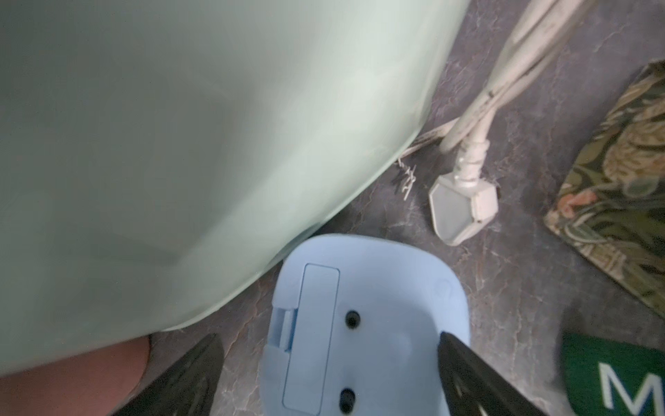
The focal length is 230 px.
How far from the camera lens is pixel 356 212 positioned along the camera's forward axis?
0.150 meters

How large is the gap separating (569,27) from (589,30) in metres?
0.133

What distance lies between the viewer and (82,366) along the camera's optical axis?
10.8cm

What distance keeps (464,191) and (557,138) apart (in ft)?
0.300

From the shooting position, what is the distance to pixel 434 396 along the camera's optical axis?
0.093 meters

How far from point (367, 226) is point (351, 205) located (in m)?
0.017

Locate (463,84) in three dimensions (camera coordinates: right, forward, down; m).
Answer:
(0.092, 0.159, -0.081)

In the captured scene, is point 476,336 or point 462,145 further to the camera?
point 476,336

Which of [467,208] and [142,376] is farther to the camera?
[142,376]

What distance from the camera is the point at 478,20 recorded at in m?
0.168

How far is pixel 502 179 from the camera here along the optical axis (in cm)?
14.4

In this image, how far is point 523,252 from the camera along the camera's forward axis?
0.443 ft

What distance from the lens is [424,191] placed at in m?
0.147

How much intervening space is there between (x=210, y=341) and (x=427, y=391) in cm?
8.7

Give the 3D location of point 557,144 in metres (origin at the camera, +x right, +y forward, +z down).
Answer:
(0.142, 0.145, -0.038)

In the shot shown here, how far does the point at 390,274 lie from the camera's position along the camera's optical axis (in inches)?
4.08

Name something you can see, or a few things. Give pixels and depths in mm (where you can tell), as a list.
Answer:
- pale blue alarm clock [364, 324]: 101 mm
- mint toaster [179, 143]

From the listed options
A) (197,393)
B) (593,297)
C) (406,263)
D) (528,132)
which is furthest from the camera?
(528,132)
